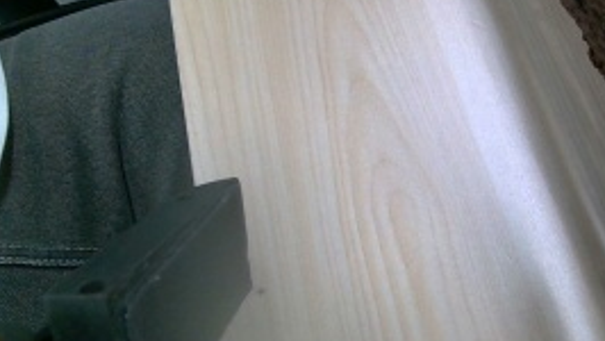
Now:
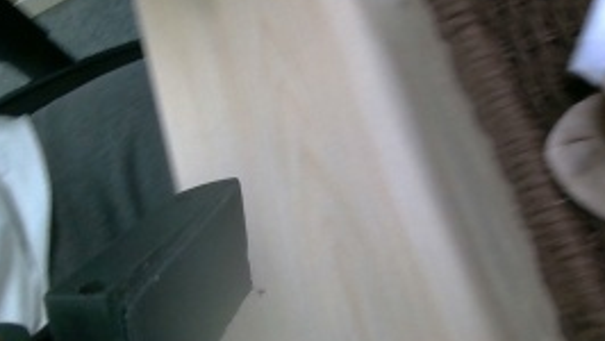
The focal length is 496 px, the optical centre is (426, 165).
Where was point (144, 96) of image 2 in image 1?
[144, 28]
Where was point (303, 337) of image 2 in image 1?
[339, 311]
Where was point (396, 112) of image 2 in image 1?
[480, 37]
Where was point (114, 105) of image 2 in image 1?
[106, 34]
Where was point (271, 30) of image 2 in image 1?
out of view
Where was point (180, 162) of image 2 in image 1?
[191, 76]
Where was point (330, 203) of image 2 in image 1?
[388, 139]
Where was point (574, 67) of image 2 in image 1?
out of view
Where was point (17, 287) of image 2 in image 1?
out of view
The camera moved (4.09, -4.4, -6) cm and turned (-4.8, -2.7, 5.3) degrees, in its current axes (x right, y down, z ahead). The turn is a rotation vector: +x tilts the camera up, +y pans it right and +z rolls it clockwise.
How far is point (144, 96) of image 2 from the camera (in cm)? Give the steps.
Match in image 1: (144, 28)
Lens distortion: small
With the camera's turn undone = (144, 28) rotated by (4.8, 2.7, -5.3) degrees = (154, 12)
Shift in y = 12 − 96 = -84 px
Pixels from centre = 12 − 165 = -153 px
Depth = (focal length × move down − pixels from centre × move ahead) / shift = (496 × (-4.4) − (-153) × (-6)) / (-84) = (-2182.4 − 918) / (-84) = -3100.4 / (-84) = 36.9 cm
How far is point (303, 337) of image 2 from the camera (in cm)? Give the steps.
Match in image 1: (339, 311)
Lens distortion: small
With the camera's turn undone = (339, 311) rotated by (4.8, 2.7, -5.3) degrees = (376, 272)
Shift in x = 376 − 303 = 73 px
Pixels from centre = 376 − 426 = -50 px
Depth = (focal length × move right − pixels from centre × move ahead) / shift = (496 × 4.09 − (-50) × (-6)) / 73 = (2028.64 − 300) / 73 = 1728.64 / 73 = 23.7 cm
